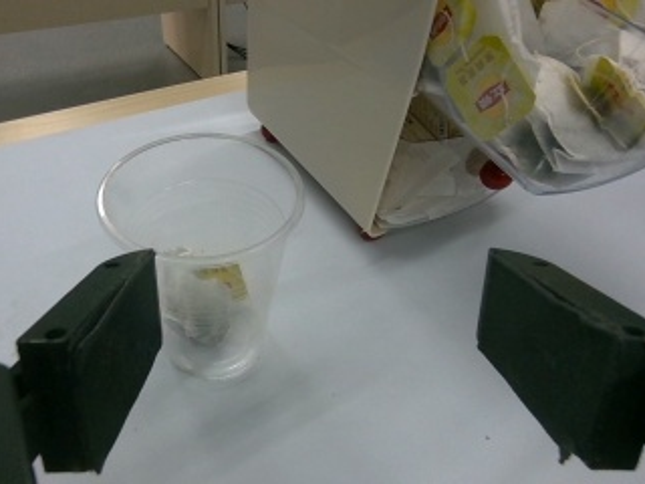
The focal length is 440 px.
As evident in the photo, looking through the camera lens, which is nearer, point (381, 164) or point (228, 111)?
point (381, 164)

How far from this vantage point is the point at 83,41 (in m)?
1.957

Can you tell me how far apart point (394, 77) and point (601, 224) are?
0.695ft

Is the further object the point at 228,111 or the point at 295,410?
the point at 228,111

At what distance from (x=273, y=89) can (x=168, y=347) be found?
0.183 meters

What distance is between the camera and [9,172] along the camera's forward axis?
28.2cm

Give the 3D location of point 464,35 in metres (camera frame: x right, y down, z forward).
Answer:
(0.053, -0.078, 0.169)

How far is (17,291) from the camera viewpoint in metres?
0.217

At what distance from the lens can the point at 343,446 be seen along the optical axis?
0.187 metres

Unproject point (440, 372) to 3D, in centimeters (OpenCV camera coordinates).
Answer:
(5.7, 6.4, 21.9)

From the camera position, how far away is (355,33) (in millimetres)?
209

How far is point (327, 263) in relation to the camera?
26.1 centimetres

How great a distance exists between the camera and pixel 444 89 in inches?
7.26

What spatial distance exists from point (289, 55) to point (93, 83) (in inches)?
70.03

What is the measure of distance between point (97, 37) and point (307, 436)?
2353 mm

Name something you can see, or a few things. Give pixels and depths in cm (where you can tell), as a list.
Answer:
- clear plastic cup (202, 243)
- cream dispenser (333, 99): 24.1 cm

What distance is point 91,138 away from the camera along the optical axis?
32.2cm
